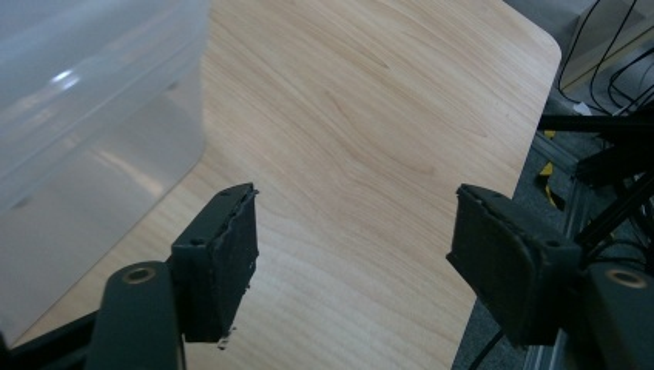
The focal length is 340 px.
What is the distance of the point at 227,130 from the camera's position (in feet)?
0.703

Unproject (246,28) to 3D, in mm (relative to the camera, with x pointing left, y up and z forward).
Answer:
(60, 118, 249)

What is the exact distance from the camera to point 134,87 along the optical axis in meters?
0.107

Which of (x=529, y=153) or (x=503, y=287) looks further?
(x=529, y=153)

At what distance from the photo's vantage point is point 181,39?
0.115 meters

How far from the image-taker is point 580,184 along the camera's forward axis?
1143 millimetres

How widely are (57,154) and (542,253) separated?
0.125 metres

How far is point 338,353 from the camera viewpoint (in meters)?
0.181

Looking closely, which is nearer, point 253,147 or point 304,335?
point 304,335

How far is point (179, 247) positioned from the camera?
0.231 ft

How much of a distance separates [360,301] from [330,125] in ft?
0.389

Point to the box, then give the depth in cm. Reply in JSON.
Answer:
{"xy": [85, 99], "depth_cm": 9.4}

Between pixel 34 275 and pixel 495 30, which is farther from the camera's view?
pixel 495 30

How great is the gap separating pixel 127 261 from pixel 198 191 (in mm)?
51

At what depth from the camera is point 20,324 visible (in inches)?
5.70

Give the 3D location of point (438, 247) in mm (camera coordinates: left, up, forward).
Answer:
(-75, -41, 222)

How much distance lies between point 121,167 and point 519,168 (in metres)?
0.275

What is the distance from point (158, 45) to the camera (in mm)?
108
